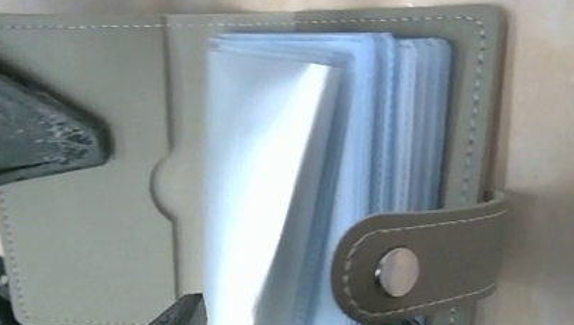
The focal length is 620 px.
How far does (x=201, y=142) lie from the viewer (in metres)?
0.19

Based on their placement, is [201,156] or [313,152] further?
[201,156]

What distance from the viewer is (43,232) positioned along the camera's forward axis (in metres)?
0.20

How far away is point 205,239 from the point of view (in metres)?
0.18

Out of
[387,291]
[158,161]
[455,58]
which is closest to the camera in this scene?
[387,291]

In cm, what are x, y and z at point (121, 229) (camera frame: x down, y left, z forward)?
(2.2, 5.3, 19.6)

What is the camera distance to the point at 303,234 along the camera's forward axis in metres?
0.15

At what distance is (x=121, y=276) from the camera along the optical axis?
20.0 cm

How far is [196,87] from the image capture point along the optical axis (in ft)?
0.60

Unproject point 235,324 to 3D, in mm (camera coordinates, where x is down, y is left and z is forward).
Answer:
(43, 14, 160)

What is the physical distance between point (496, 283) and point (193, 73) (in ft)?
0.34

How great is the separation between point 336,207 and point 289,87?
3.2 cm

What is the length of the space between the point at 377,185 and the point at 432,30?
0.04 m

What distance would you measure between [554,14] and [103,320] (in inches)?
6.40

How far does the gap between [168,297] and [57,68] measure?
78mm

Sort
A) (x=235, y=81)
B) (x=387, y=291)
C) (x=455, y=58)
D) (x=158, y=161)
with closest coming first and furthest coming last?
(x=387, y=291) < (x=455, y=58) < (x=235, y=81) < (x=158, y=161)

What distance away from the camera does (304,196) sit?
15.1 cm

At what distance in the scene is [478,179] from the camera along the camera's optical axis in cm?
14.3

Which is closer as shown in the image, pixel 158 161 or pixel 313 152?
pixel 313 152

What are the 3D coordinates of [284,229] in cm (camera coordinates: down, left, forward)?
(1.7, 0.1, 15.2)

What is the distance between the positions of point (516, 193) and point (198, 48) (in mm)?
97

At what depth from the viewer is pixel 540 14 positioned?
13.4 cm

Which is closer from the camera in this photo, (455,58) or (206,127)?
(455,58)
